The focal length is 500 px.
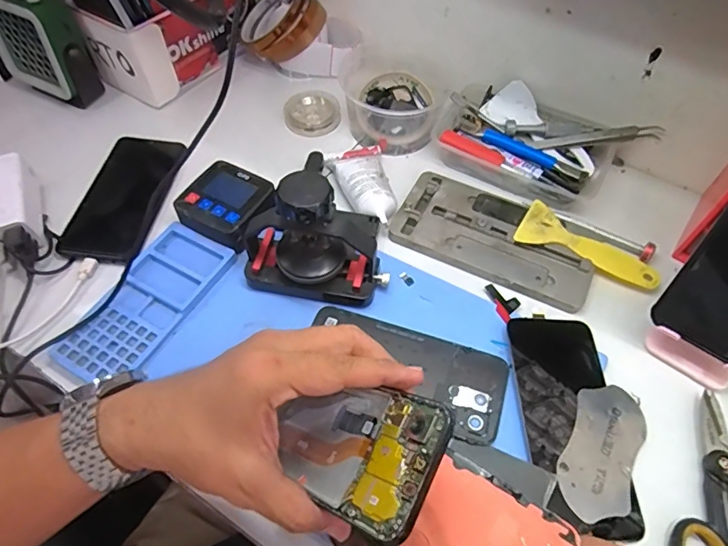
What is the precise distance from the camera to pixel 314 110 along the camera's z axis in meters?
0.560

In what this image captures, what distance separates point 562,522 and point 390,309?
7.76 inches

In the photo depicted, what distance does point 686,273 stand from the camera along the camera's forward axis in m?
0.365

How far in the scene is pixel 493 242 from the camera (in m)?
0.453

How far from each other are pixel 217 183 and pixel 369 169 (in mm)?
142

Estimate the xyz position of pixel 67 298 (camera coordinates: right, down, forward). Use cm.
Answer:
(-25.3, 2.2, 42.8)

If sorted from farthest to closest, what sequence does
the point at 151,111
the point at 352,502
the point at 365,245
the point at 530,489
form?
the point at 151,111 > the point at 365,245 > the point at 530,489 > the point at 352,502

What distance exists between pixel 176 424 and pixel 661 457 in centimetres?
32.8

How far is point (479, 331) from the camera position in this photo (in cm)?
40.8

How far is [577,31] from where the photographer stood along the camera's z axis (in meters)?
0.467

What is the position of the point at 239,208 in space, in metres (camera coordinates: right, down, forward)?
(-0.109, -0.057, 0.441)

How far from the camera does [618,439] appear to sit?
36.2cm

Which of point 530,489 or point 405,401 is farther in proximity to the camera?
point 530,489

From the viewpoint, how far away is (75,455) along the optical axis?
28.0 centimetres

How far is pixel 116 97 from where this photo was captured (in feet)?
1.911

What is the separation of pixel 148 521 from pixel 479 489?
1.256ft

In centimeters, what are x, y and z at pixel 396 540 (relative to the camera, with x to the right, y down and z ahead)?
(1.5, 12.8, 23.9)

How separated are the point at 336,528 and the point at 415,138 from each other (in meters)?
0.387

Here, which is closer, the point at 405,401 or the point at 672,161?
the point at 405,401

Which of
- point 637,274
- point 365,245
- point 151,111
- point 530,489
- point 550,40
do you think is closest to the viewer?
point 530,489

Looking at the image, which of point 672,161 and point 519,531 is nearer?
point 519,531

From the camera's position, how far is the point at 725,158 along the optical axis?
1.500 ft

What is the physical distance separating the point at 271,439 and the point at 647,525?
25.7cm
